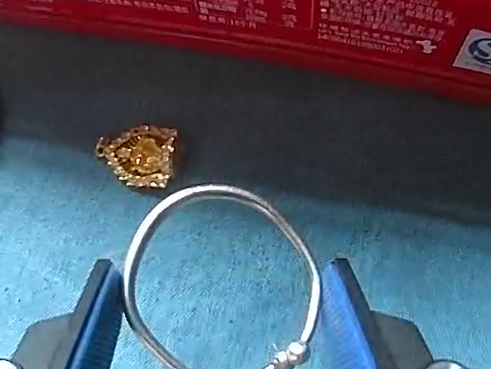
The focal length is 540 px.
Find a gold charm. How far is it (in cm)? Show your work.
Position in the image: (144, 156)
Endpoints: (136, 188), (139, 125)
Size in the image = sqrt((139 - 136)^2 + (188 - 125)^2) = 63 px
Physical size ≈ 2.0 cm
Distance = focal length * physical size / size in the image = 540 * 2.0 / 63 = 17.1 cm
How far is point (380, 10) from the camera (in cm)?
13.0
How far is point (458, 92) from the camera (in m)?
0.154
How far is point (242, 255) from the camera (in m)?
0.152
